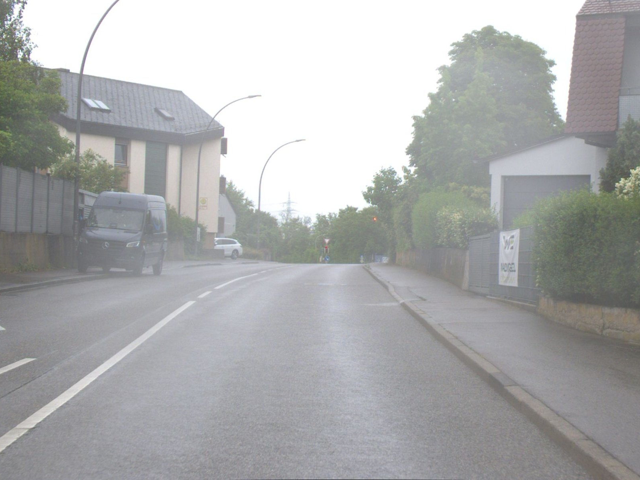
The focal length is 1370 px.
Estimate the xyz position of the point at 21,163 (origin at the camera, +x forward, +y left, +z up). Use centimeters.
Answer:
(3929, 854, 218)

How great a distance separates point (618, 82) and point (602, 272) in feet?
64.8

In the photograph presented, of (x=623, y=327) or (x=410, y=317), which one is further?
(x=410, y=317)

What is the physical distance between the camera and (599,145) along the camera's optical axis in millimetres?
37987

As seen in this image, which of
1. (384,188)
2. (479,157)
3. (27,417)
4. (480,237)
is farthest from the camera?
(384,188)

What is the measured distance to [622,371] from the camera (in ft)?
46.2

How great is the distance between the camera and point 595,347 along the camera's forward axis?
16.7 metres

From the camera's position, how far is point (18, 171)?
37.7 meters

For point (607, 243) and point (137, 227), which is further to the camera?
point (137, 227)

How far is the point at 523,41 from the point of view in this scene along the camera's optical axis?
229 ft

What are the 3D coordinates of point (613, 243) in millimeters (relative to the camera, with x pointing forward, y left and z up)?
(17035, -3659, -43)

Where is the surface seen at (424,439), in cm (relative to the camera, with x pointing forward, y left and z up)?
(1000, -76, -144)

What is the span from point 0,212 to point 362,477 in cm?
2895

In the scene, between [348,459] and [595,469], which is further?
[348,459]

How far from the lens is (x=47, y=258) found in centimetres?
4071

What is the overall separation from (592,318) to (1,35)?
35.7 m

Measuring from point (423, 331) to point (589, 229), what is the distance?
351 centimetres

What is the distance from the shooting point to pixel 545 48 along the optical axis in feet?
222

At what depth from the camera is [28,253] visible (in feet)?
126

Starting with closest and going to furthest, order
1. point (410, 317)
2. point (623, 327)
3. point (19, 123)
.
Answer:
point (623, 327) → point (410, 317) → point (19, 123)

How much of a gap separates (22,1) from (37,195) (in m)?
17.8

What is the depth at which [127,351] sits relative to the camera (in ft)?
54.7

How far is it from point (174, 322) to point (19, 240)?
1753cm
